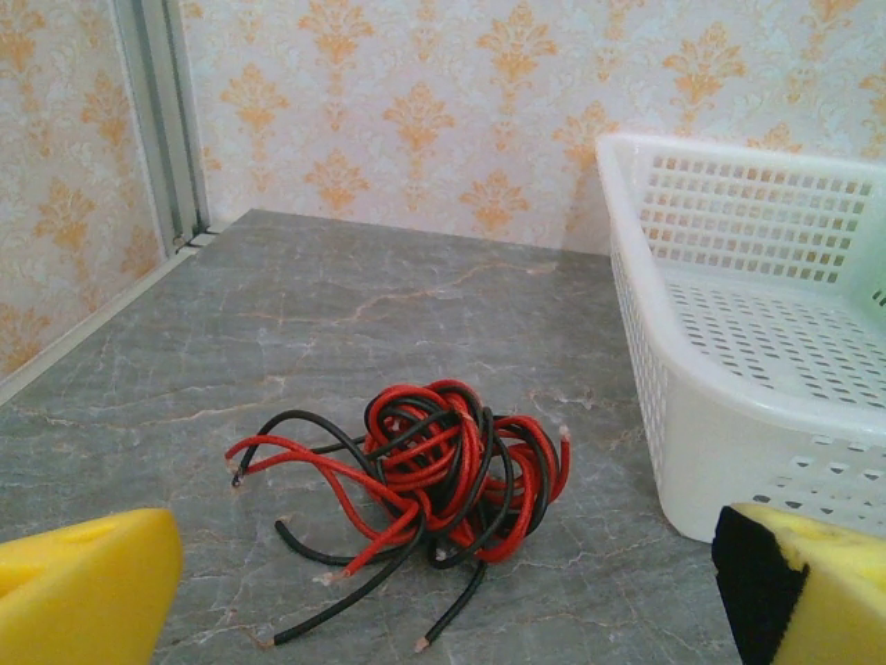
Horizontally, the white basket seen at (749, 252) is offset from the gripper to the right.
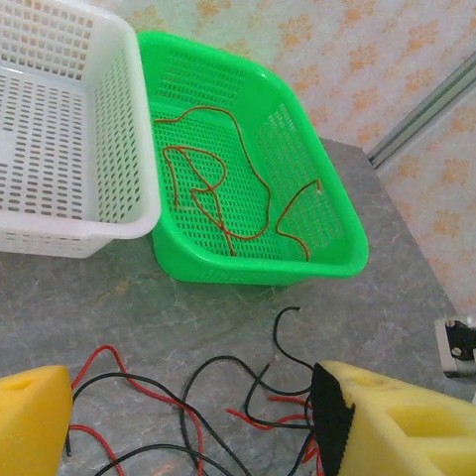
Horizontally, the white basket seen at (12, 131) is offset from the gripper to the left.
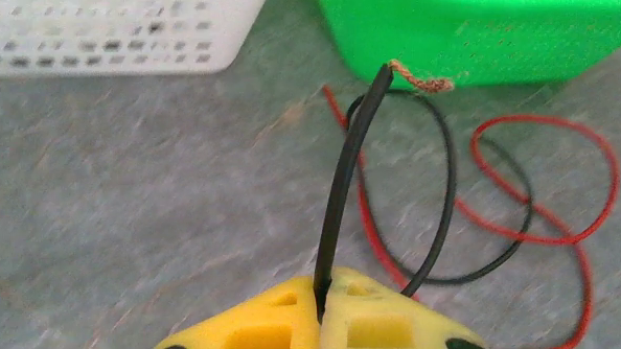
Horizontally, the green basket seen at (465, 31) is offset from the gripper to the right.
